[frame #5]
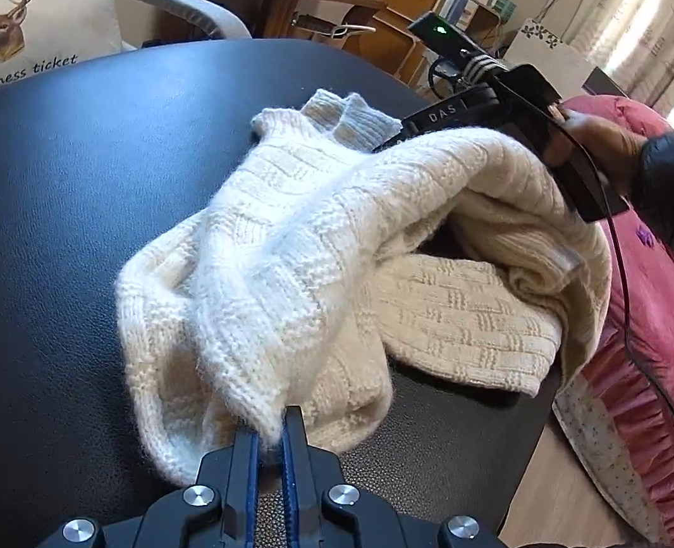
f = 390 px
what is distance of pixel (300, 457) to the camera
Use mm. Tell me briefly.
90 millimeters, roughly.
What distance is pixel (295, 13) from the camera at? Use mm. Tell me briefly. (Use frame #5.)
About 933 millimeters from the camera.
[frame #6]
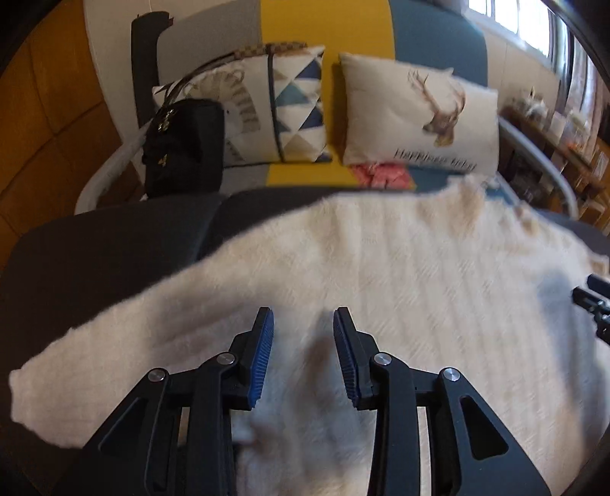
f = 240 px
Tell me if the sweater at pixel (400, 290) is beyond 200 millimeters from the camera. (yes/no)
no
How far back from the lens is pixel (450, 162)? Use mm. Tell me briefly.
Looks like 512 millimeters.
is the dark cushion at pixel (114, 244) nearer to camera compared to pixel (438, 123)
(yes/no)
yes
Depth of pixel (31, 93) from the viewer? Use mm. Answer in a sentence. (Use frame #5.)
I'd say 242 millimeters.
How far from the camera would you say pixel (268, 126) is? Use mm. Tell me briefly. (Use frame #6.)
Close to 499 millimeters.
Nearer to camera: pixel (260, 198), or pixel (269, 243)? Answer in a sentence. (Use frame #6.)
That would be pixel (269, 243).
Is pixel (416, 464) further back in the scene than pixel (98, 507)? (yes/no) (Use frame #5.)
yes
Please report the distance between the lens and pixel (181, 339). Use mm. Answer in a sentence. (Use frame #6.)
I'd say 122 millimeters.
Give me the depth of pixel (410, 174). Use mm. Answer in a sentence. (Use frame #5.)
Its depth is about 175 millimeters.
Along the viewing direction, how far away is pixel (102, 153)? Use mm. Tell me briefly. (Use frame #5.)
About 226 millimeters from the camera.
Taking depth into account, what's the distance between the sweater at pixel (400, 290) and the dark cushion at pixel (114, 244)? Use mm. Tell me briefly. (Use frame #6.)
About 284 millimeters apart.
